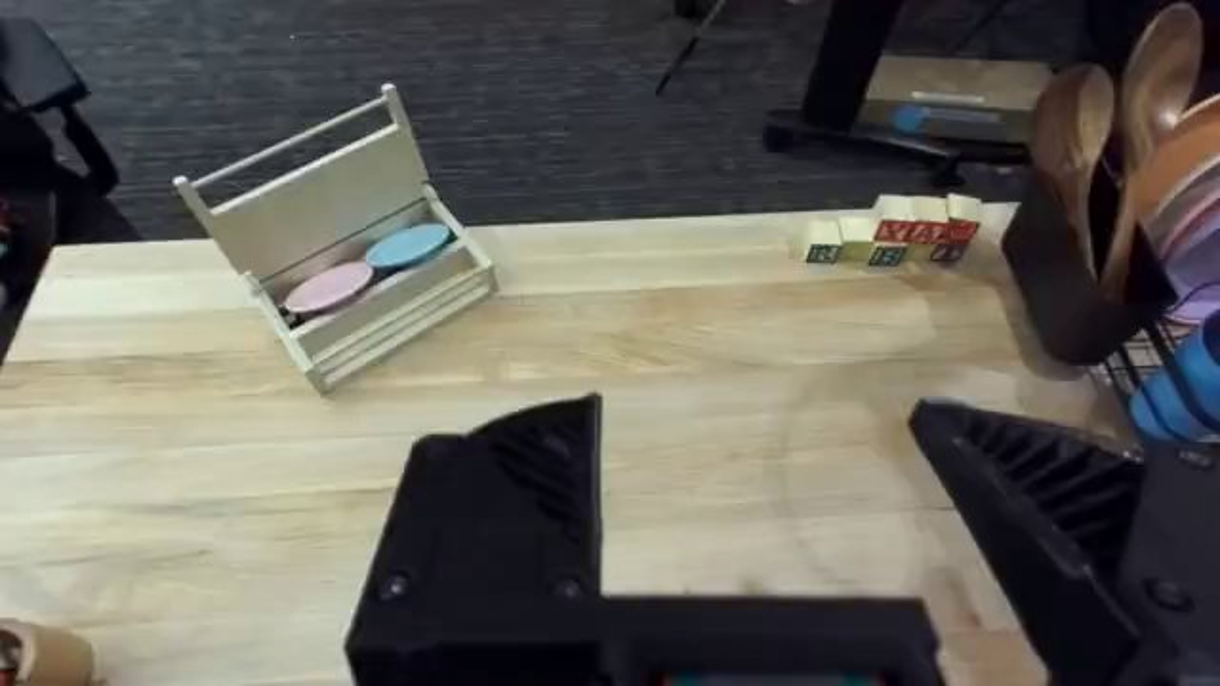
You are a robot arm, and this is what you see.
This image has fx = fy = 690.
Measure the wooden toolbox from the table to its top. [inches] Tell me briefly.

Its top is 4.4 inches up.

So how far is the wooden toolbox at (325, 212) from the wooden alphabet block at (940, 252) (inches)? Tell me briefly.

approx 22.5 inches

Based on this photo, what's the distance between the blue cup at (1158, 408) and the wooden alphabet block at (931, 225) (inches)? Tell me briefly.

About 9.0 inches, straight-line.

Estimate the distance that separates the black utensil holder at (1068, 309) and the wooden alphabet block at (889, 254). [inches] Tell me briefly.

About 6.4 inches.

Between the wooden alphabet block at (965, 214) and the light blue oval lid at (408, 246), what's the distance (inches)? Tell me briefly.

roughly 20.0 inches

